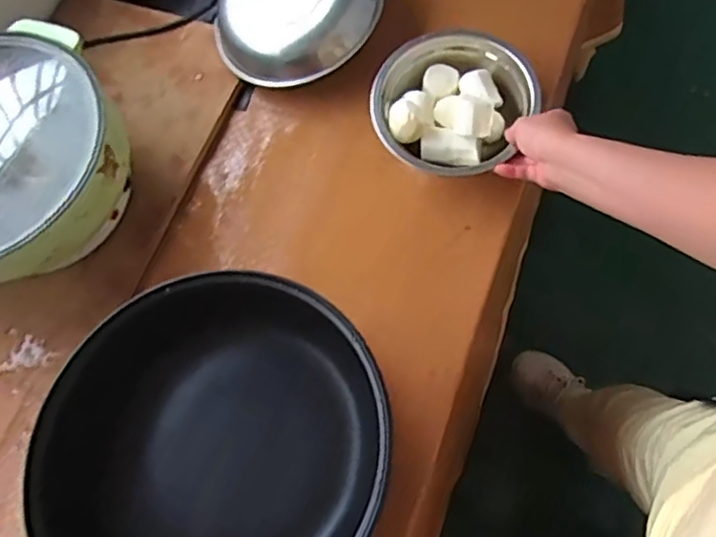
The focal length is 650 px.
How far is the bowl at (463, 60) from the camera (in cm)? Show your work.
Edges: (369, 103), (542, 103)
True size ≈ 18.3 cm
Size in the image = 542 - 369 = 173 px
Depth = focal length * true size / size in the image = 650 * 18.3 / 173 = 68.8 cm
